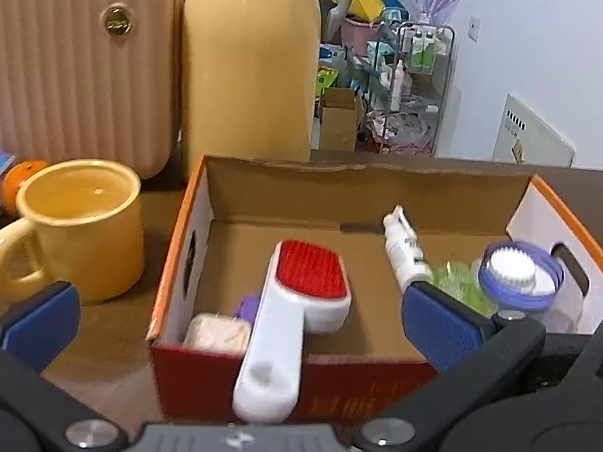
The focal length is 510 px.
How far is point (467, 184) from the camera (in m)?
0.45
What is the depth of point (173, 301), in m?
0.30
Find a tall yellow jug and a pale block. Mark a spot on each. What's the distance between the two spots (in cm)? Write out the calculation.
Tall yellow jug: at (251, 69), depth ≈ 46.4 cm
Pale block: at (217, 333), depth ≈ 30.6 cm
Gap in the image plane ≈ 19.5 cm
Depth gap = 46.4 − 30.6 = 15.8 cm
Distance = √(gap in the image plane² + depth gap²) = √(19.5² + 15.8²) = 25.1 cm
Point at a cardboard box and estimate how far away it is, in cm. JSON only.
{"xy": [576, 225], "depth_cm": 35.9}
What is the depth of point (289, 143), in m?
0.51
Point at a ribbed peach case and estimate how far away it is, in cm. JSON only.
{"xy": [34, 69], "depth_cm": 45.6}
